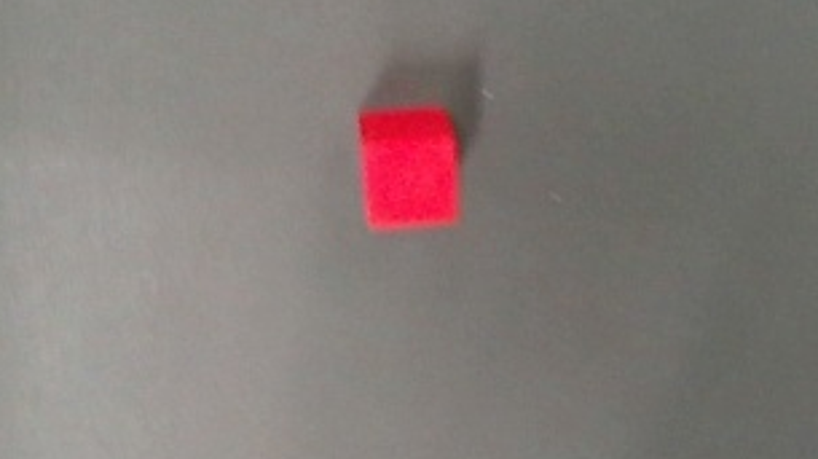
Q: how wide the red cube is? Answer in a sentence.
A: I'd put it at 4 cm.
Q: Please tell me the depth of the red cube as seen from the camera. Tell me briefly.
A: Looks like 39 cm.
